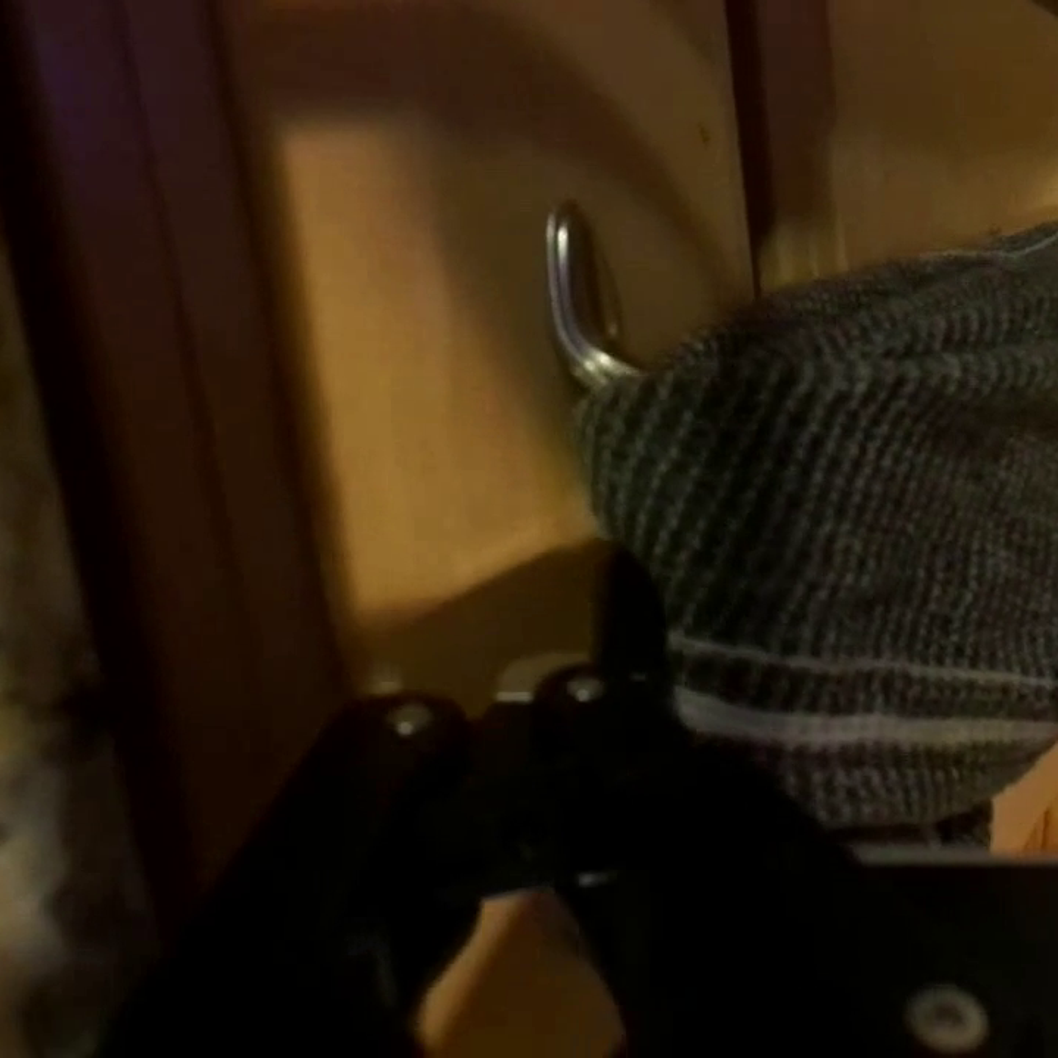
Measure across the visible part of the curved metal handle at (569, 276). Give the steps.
True size ≈ 2.6 cm
Endpoints: (549, 215), (606, 384)
Apparent size = sqrt((606 - 549)^2 + (384 - 215)^2) = 178 px
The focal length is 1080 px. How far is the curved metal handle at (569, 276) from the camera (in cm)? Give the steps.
Distance from the camera = focal length * true size / apparent size = 1080 * 2.6 / 178 = 15.8 cm
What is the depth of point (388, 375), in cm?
13.2
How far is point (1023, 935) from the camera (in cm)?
8.7
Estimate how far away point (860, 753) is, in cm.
16.6
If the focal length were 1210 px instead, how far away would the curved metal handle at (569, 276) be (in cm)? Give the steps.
Distance from the camera = focal length * true size / apparent size = 1210 * 2.6 / 178 = 17.7 cm
